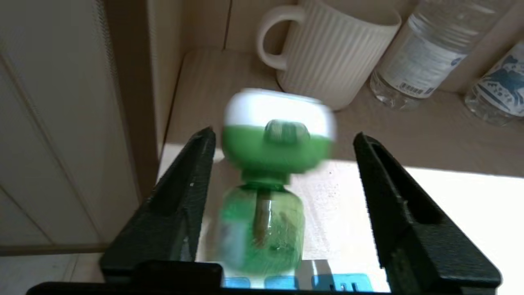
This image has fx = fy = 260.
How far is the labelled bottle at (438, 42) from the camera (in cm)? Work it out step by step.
Real size ≈ 7.3 cm
Edges: (409, 17), (460, 62)
Size in the image = √((460 − 409)² + (62 − 17)²) = 68 px
Distance from the camera = focal length × real size / size in the image = 260 × 7.3 / 68 = 27.9 cm
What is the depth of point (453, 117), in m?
0.360
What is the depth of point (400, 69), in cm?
29.9
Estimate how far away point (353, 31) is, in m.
0.222
